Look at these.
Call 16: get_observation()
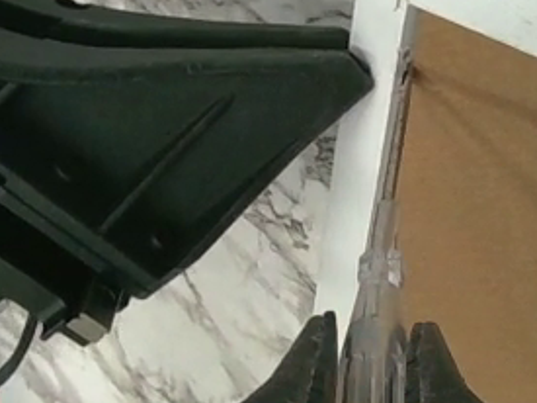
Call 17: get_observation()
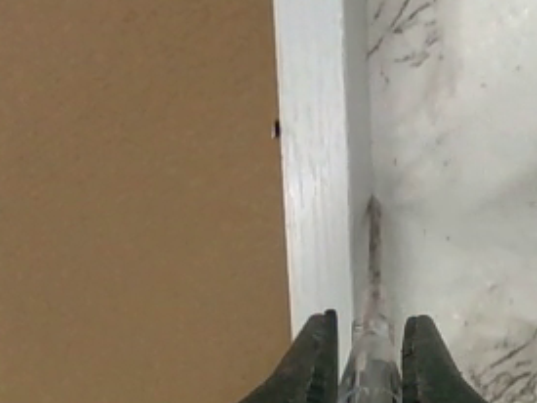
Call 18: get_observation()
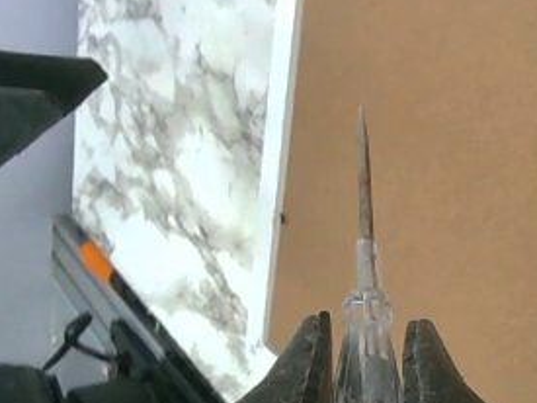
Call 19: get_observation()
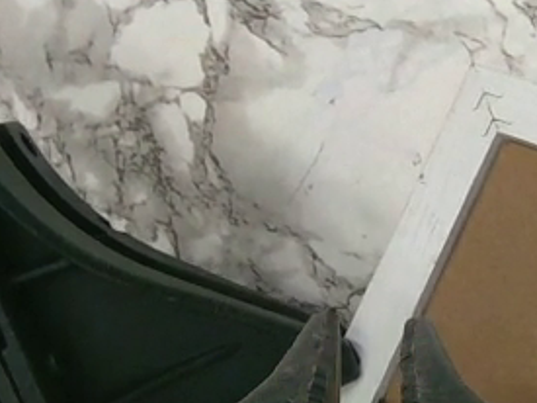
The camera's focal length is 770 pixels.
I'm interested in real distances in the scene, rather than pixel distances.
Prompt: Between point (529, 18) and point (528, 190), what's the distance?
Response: ~2.5 in

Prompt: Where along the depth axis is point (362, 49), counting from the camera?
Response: ~11.2 in

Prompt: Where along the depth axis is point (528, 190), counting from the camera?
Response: ~8.7 in

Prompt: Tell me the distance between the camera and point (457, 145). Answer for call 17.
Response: ~8.2 in

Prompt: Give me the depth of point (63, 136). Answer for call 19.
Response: ~14.4 in

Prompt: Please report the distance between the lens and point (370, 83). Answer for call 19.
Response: ~10.9 in

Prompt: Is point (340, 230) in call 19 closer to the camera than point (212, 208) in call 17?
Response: no

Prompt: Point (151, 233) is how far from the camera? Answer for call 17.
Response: ~9.2 in

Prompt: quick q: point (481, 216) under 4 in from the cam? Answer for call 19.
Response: no

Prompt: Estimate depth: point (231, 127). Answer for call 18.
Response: ~19.2 in

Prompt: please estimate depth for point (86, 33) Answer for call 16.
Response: ~8.4 in

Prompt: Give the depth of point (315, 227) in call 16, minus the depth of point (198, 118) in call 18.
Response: -9.7 in

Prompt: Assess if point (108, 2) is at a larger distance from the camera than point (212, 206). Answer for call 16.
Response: yes

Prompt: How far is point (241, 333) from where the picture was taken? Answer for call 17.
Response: ~9.0 in

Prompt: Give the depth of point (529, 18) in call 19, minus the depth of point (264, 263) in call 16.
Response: -2.7 in

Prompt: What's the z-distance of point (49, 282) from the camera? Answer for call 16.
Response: ~8.2 in

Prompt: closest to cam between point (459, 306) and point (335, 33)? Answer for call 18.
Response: point (459, 306)

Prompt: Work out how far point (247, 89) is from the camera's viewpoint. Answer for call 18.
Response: ~18.4 in

